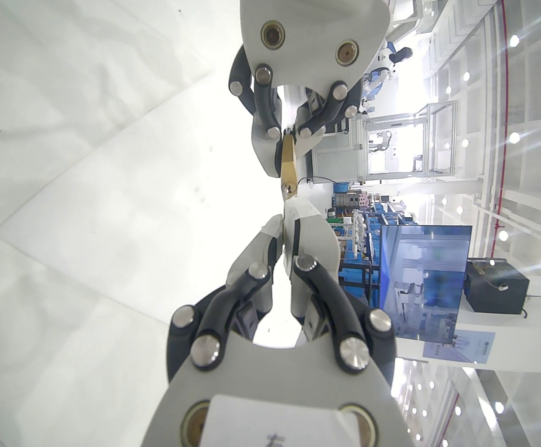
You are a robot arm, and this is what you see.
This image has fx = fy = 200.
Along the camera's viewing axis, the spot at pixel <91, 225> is 0.16 m out.
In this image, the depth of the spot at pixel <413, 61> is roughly 4.96 m.
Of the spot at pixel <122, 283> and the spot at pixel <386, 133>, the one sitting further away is the spot at pixel <386, 133>.
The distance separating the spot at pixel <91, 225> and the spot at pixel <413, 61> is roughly 7.30 m.
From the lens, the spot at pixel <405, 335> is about 2.30 m away.
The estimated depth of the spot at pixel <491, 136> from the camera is 3.78 m.
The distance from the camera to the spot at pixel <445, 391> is 3.96 m.
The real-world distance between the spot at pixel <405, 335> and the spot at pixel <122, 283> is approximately 3.07 m.
